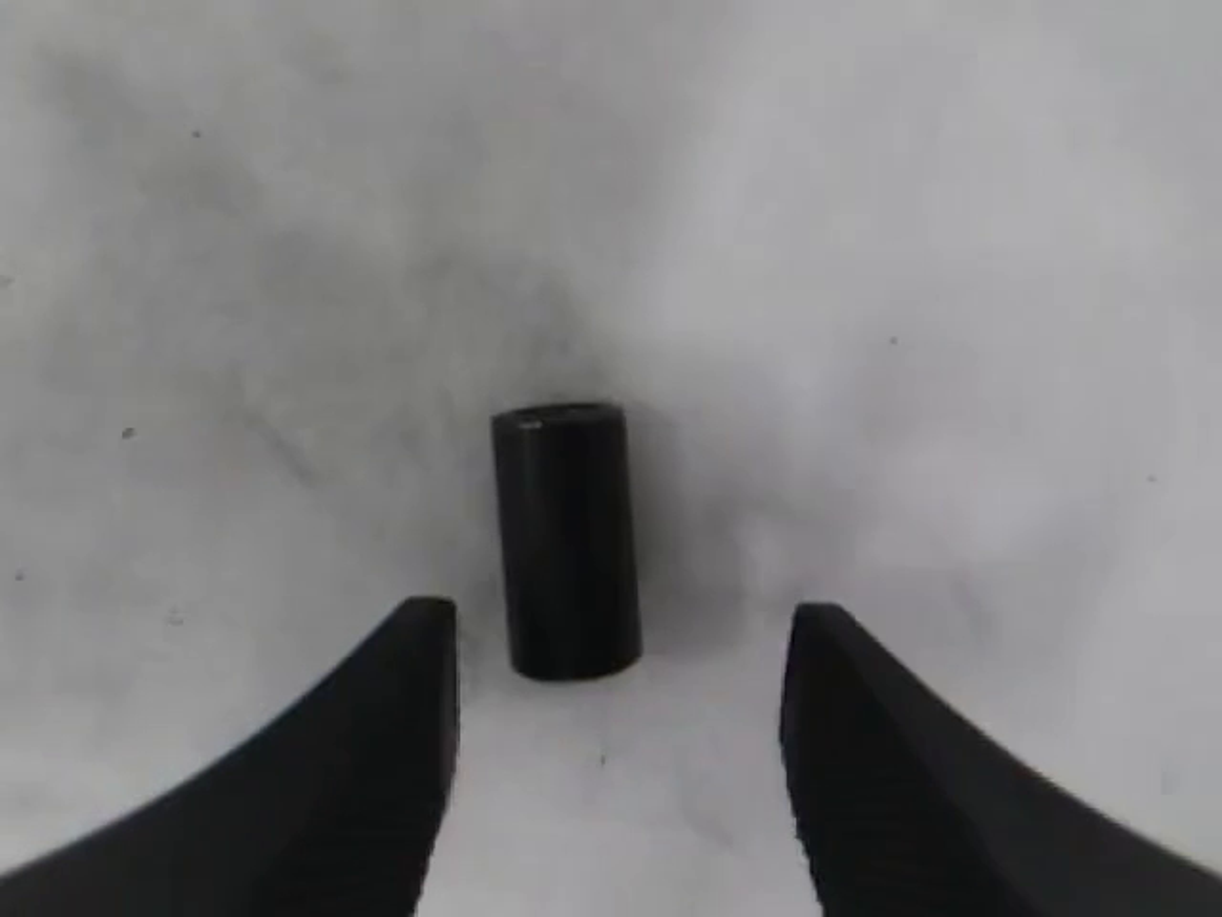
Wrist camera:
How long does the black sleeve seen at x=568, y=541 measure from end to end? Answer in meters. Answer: about 0.035 m
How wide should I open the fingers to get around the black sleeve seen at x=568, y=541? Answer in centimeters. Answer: about 1.7 cm
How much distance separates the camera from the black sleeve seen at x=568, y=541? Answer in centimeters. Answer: about 11.8 cm
